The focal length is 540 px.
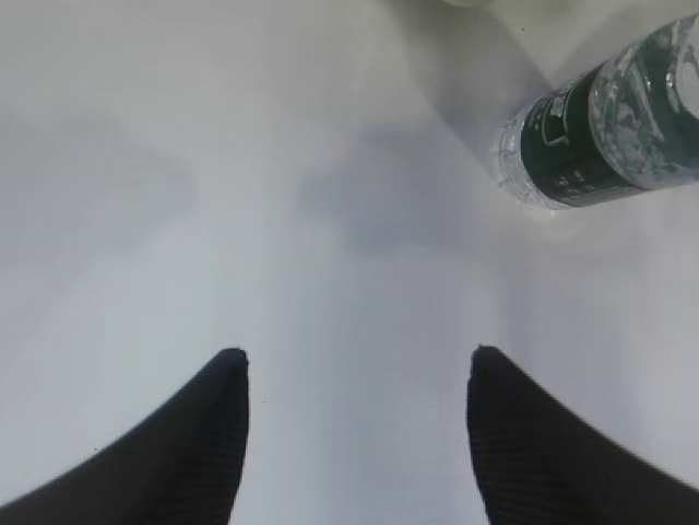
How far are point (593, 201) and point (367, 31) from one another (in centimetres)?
13.3

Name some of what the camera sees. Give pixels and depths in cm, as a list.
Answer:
- bottle (613, 126): 19.1 cm

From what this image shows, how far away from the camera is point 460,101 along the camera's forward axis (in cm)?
27.3

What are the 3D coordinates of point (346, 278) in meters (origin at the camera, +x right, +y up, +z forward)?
(-0.001, -0.016, 0.259)

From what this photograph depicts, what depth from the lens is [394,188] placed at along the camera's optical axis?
0.870 ft

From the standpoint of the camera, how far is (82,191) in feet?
0.78

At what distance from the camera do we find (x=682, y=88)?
0.542 feet

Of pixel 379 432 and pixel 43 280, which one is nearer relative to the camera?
pixel 43 280

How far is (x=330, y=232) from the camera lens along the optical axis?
25.8 cm

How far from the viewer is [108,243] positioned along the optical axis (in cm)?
24.0

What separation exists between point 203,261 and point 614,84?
18.1cm

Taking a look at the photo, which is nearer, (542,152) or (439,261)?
(542,152)

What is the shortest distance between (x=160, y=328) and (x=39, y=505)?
185 millimetres

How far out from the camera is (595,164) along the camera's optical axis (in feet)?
0.68

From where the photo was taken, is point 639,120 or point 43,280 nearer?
point 639,120

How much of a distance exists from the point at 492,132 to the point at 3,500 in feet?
0.91

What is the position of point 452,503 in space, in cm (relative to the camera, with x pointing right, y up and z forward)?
(5.1, -12.7, 26.6)

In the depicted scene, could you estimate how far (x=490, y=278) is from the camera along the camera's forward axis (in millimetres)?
273
